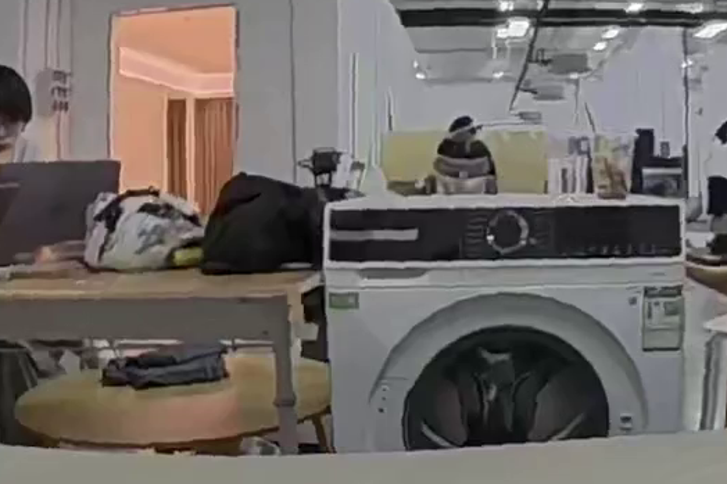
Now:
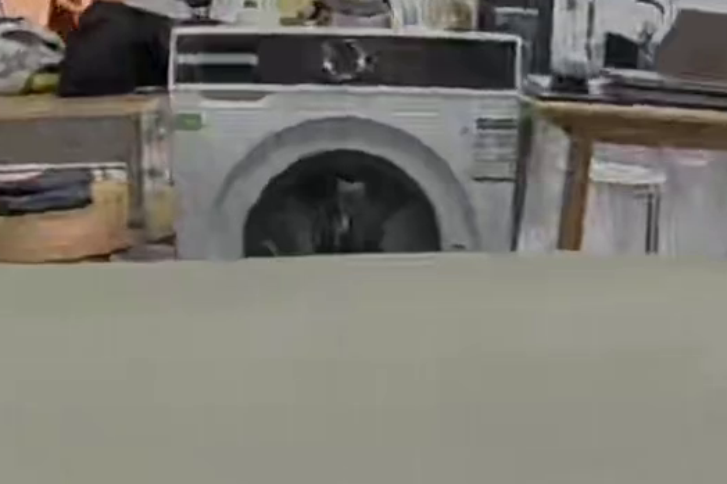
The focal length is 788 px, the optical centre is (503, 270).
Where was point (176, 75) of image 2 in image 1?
[331, 253]
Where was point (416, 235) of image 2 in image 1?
[571, 404]
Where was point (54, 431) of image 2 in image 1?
out of view
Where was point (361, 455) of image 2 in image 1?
out of view
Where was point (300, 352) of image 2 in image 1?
out of view
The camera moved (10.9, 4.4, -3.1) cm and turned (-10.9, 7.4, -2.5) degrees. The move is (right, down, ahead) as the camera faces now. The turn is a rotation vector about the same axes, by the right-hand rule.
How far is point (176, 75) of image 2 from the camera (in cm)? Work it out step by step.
Same point in image 1: (331, 253)
Lens distortion: too large to triangulate
Estimated depth ≈ 117.5 cm
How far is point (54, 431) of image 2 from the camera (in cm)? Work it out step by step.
Same point in image 1: out of view, so can't triangulate
Estimated depth ≈ 49.0 cm
